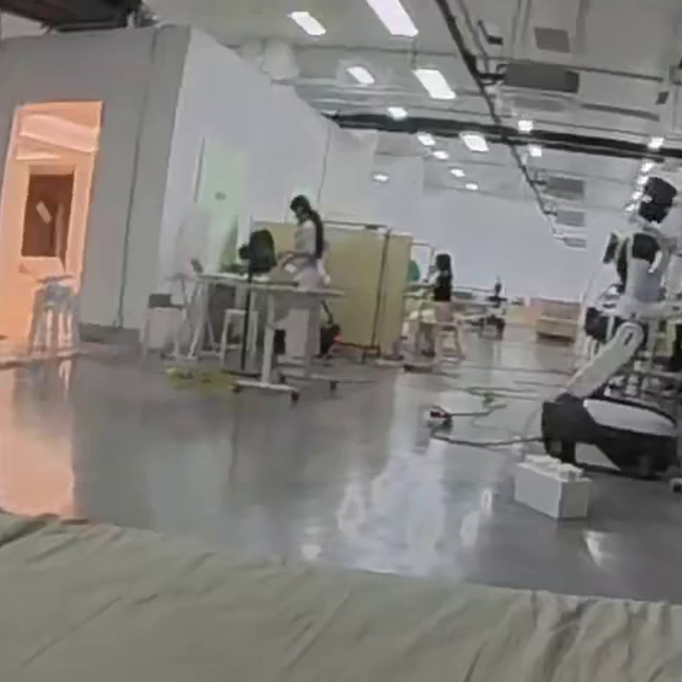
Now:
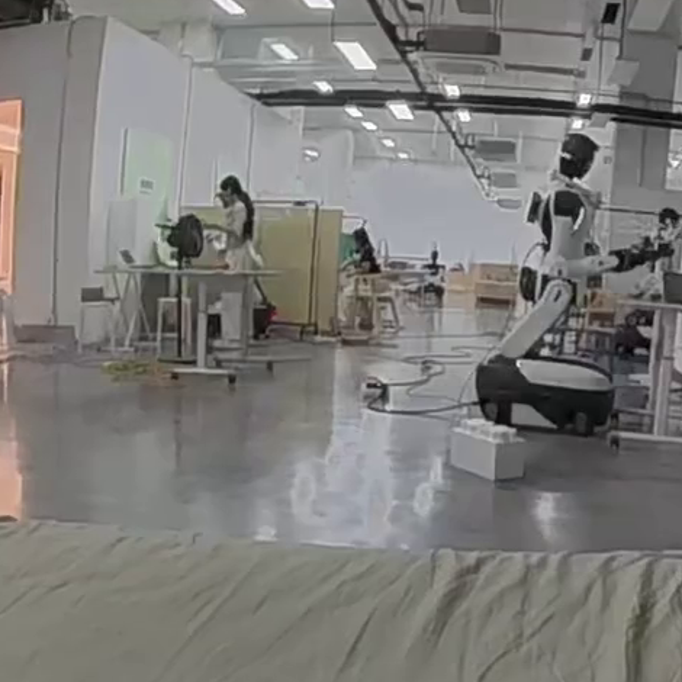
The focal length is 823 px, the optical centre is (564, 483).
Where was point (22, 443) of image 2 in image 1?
[78, 441]
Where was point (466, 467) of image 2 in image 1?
[528, 503]
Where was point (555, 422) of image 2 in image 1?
[618, 464]
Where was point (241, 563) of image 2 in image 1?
[336, 589]
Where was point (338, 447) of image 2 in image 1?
[392, 472]
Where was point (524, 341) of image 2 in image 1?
[592, 381]
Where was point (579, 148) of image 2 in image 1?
[659, 192]
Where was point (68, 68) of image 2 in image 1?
[150, 75]
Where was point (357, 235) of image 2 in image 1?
[436, 263]
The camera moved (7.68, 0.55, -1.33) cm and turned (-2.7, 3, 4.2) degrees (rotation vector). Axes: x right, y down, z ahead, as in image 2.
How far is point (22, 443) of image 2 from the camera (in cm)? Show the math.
Match in image 1: (78, 441)
Lens distortion: too large to triangulate
Depth by eye ≈ 341.2 cm
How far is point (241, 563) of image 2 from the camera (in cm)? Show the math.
Match in image 1: (336, 589)
Lens distortion: too large to triangulate
Depth by eye ≈ 89.4 cm
